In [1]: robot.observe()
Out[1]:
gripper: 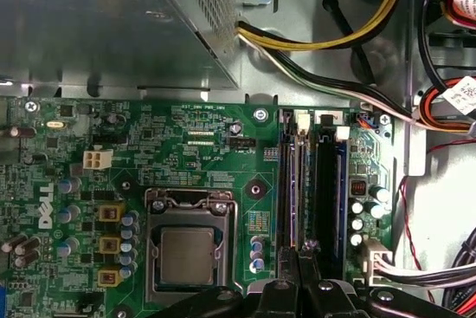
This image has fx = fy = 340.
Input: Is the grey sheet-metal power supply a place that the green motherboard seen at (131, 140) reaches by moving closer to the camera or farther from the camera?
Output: closer
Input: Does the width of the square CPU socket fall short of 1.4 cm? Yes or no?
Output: no
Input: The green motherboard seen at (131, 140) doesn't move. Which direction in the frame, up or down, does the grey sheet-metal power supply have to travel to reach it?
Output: down
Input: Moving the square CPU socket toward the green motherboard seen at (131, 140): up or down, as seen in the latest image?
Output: up
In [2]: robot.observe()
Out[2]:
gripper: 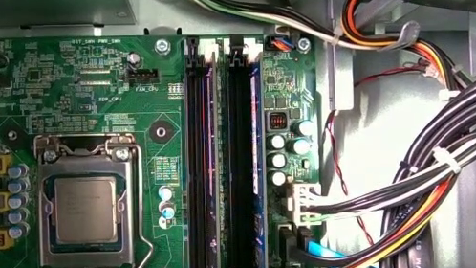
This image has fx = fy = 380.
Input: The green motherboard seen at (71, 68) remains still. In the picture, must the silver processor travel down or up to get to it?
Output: up
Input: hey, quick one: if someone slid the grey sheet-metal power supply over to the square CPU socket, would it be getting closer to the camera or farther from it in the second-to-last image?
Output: farther
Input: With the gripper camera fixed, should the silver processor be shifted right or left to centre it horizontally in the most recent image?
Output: right
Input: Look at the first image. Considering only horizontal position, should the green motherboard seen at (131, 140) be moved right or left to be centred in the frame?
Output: right
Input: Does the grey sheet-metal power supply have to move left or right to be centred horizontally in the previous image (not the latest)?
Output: right
